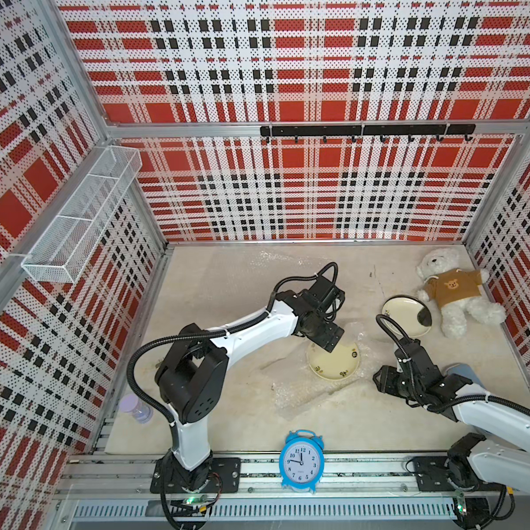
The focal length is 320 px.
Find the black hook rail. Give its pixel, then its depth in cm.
(325, 130), 89.3 cm
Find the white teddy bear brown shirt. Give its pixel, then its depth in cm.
(458, 292), 99.8 cm
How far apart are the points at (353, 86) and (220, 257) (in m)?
0.703
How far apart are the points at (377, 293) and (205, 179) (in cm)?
68.6
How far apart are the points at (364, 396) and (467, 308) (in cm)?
41.5
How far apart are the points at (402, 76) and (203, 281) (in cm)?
85.4
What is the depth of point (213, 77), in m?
0.825
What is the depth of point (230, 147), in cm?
98.0
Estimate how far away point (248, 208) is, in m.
1.174
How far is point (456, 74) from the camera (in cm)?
82.5
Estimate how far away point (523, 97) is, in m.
0.870
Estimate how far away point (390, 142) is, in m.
0.975
